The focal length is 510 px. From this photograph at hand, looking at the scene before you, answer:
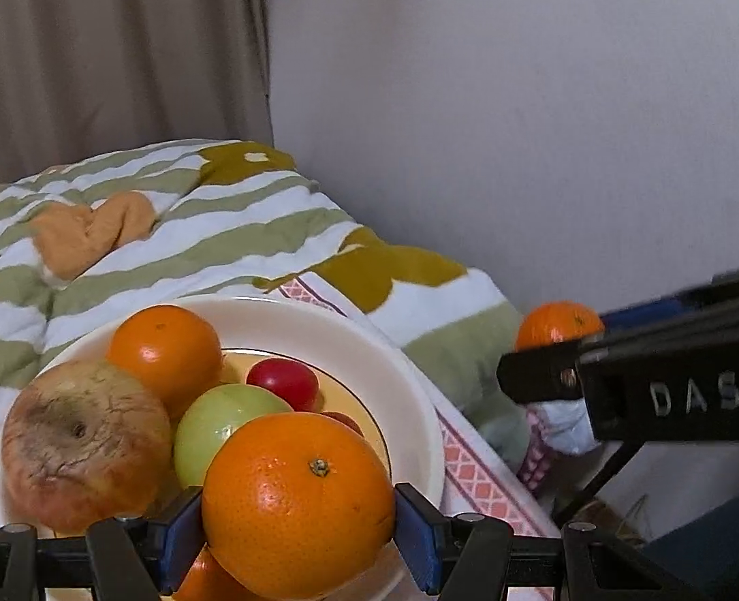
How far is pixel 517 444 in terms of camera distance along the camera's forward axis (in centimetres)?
59.6

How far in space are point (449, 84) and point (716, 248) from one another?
1.526ft

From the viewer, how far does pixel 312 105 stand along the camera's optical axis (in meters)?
1.095

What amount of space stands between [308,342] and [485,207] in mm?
582

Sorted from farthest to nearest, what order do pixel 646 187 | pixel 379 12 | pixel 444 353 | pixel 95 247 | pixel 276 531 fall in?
pixel 379 12 > pixel 95 247 > pixel 646 187 > pixel 444 353 > pixel 276 531

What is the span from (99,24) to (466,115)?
908mm

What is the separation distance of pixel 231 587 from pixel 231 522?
5.5 cm

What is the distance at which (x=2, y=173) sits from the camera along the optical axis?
1028 millimetres

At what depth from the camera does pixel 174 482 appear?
0.177 meters

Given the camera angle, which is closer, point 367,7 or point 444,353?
point 444,353

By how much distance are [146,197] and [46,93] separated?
0.571 metres

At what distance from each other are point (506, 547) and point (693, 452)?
0.659m

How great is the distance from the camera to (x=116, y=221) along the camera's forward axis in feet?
2.437

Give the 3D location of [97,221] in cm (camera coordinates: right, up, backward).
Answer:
(-42.5, 13.9, -72.1)

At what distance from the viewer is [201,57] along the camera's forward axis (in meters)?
1.199

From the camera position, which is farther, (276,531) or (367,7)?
(367,7)

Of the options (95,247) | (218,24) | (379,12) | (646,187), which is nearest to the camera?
(646,187)

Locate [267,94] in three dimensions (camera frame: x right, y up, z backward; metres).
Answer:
(-0.247, 0.545, -1.232)

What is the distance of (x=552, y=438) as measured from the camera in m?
0.644

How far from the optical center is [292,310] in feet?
0.898

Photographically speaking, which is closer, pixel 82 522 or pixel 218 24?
pixel 82 522

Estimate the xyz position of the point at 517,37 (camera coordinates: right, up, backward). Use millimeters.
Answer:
(211, 367, -614)

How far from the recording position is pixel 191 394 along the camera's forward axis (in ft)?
0.716
